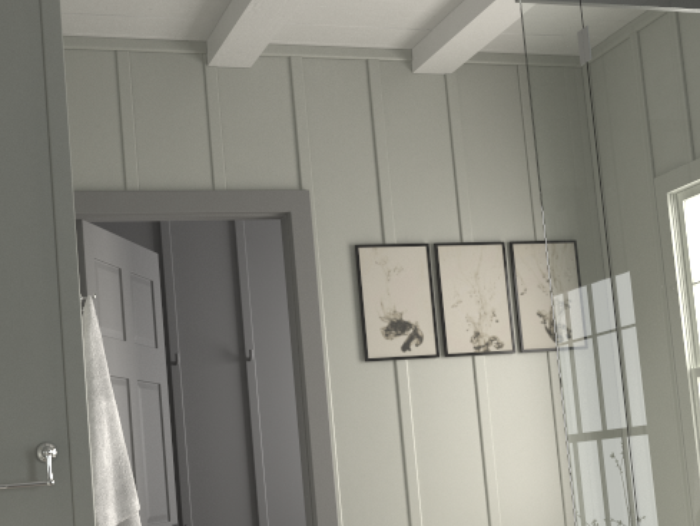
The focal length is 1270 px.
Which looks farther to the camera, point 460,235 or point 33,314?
point 460,235

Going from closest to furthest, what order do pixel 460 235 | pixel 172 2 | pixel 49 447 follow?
1. pixel 49 447
2. pixel 172 2
3. pixel 460 235

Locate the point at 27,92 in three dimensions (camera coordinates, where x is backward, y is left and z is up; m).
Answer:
(-3.65, 0.91, 0.48)

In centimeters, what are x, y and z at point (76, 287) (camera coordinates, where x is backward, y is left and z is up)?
(-358, 76, -7)

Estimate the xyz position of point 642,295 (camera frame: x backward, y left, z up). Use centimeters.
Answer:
(-292, -68, -8)

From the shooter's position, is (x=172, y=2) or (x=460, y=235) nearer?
(x=172, y=2)

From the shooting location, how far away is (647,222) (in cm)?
289

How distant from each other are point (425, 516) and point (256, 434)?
4.57 ft

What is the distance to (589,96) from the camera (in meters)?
3.13

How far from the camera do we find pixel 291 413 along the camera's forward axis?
20.1 ft

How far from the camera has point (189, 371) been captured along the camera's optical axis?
602 cm

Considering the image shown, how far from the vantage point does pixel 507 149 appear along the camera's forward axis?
17.4 feet

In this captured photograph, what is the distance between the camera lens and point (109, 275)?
193 inches

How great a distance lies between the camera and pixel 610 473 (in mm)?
3065

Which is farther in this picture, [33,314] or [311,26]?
[311,26]

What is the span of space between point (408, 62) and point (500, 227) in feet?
2.52

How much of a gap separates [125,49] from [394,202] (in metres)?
1.19

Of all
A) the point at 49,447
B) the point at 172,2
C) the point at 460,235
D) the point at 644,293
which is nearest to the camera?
the point at 644,293

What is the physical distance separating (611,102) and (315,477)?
7.28ft

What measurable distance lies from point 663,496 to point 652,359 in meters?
0.32

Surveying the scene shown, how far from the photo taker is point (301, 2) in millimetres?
4627

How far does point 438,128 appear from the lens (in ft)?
17.1

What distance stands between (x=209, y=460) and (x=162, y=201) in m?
1.68
